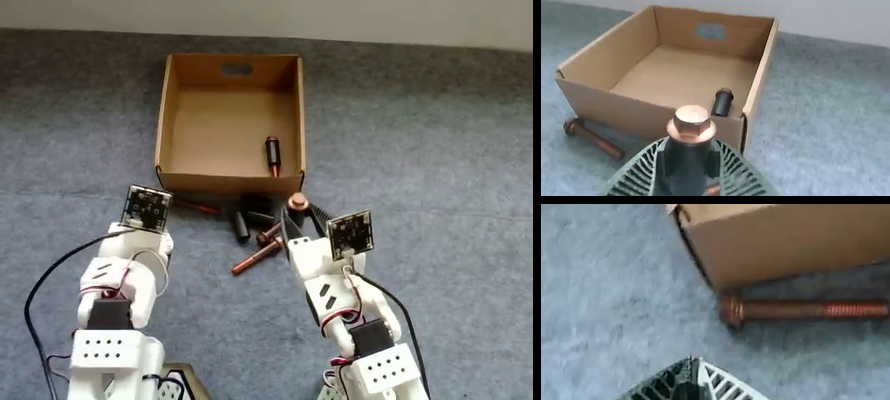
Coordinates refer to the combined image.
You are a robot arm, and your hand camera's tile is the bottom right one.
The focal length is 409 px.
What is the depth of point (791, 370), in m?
0.167
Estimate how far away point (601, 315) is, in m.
0.193
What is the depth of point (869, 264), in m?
0.180
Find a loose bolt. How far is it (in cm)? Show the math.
Position in the image: (803, 309)
Endpoints: (718, 310), (889, 310)
Size in the image = 889 - 718 = 171 px
True size ≈ 7.0 cm
Depth = focal length × true size / size in the image = 409 × 7.0 / 171 = 16.7 cm
